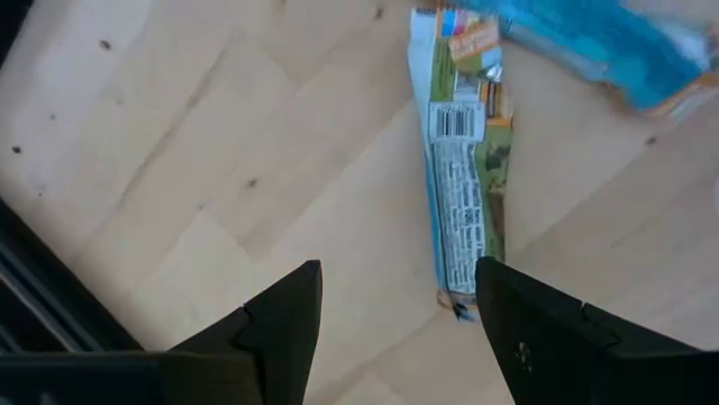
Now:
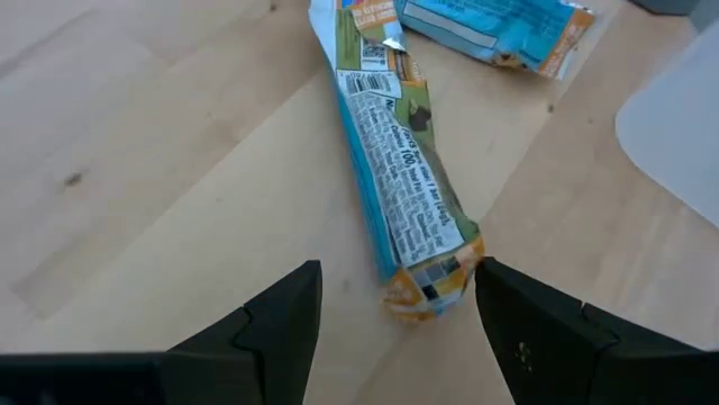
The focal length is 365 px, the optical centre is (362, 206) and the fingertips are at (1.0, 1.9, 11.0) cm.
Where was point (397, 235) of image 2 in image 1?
[449, 270]
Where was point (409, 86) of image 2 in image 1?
[493, 126]
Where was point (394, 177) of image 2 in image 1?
[455, 230]
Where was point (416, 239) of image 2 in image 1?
[459, 278]
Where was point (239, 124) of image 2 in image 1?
[351, 146]
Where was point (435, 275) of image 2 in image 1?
[466, 302]
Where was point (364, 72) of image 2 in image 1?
[455, 104]
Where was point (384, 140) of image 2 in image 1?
[454, 196]
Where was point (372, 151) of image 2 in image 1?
[443, 202]
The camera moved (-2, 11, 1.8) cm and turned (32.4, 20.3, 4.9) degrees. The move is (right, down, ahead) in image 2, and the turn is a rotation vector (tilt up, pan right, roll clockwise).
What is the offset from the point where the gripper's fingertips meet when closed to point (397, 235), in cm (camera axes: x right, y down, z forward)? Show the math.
Same point in image 1: (449, 270)
Lens distortion: small
Corrected for the turn = (449, 270) rotated by (-32.4, -20.3, -4.9) degrees = (338, 529)
Parallax in y = 529 − 235 = 294 px
Pixels from centre = 529 − 206 = 323 px
Depth = (focal length × move down − pixels from centre × move ahead) / parallax = (365 × 11 − 323 × 1.8) / 294 = (4015 − 581.4) / 294 = 3433.6 / 294 = 11.7 cm
Right of the camera = (x − centre x) × depth / focal length = (397 − 362) × 11.7 / 365 = 1.1 cm
Down from the camera = (y − centre y) × depth / focal length = (235 − 206) × 11.7 / 365 = 0.9 cm
From the fingertips = (right, down, depth) − fingertips = (1.1, 0.9, 11.7) − (1.0, 1.9, 11.0) = (0.1, -1.0, 0.7) cm
Is that point where the fingertips would close? maybe
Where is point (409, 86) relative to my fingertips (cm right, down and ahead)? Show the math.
Same point in image 1: (493, 126)
Lens distortion: small
Corrected for the turn = (493, 126) rotated by (-32.4, -20.3, -4.9) degrees = (359, 334)
Parallax in y = 334 − 86 = 248 px
Pixels from centre = 334 − 206 = 128 px
Depth = (focal length × move down − pixels from centre × move ahead) / parallax = (365 × 11 − 128 × 1.8) / 248 = (4015 − 230.4) / 248 = 3784.6 / 248 = 15.3 cm
Right of the camera = (x − centre x) × depth / focal length = (409 − 362) × 15.3 / 365 = 2.0 cm
Down from the camera = (y − centre y) × depth / focal length = (86 − 206) × 15.3 / 365 = -5.0 cm
From the fingertips = (right, down, depth) − fingertips = (2.0, -5.0, 15.3) − (1.0, 1.9, 11.0) = (1.0, -6.9, 4.3) cm
Is that point where the fingertips would close? no
